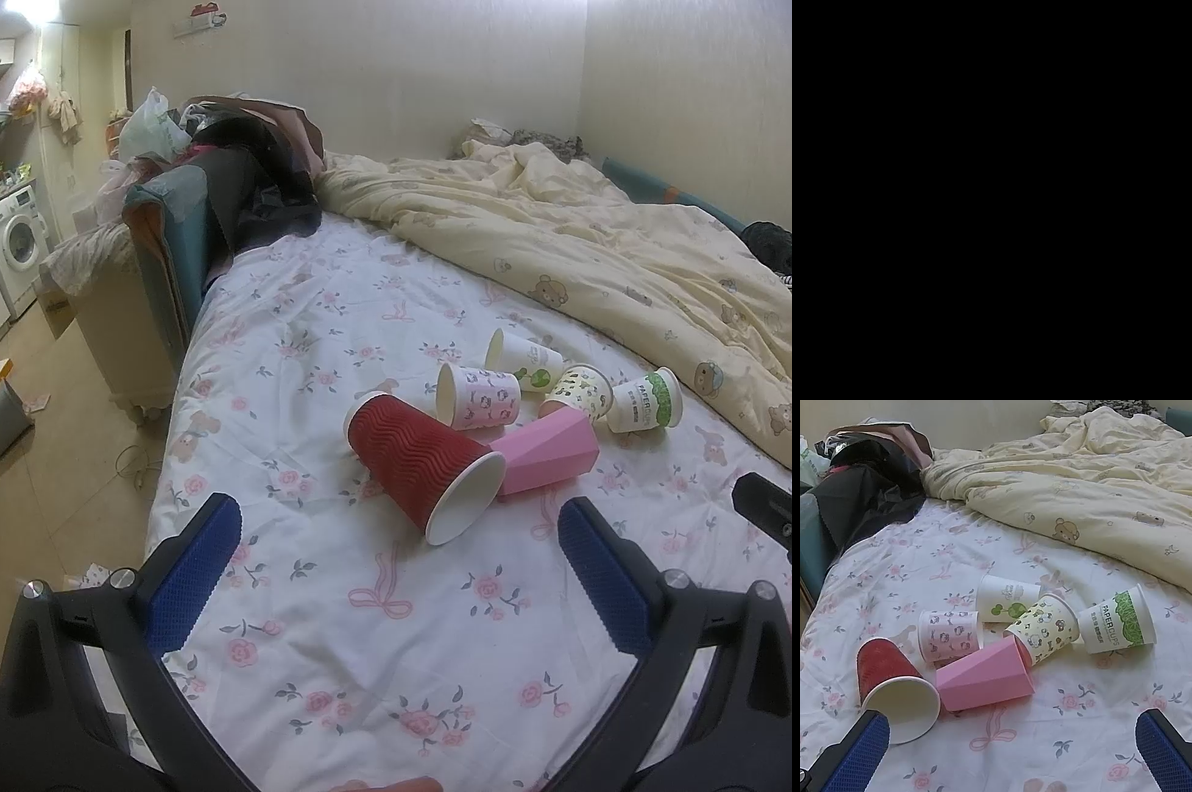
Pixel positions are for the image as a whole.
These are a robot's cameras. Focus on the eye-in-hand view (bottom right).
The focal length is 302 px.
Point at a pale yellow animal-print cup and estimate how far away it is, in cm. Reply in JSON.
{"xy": [1045, 629], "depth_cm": 33.5}
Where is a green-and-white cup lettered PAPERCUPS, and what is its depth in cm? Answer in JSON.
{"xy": [1116, 618], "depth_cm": 31.5}
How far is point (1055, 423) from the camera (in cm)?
109.7
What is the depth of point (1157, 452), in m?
0.726
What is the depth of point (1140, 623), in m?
0.304
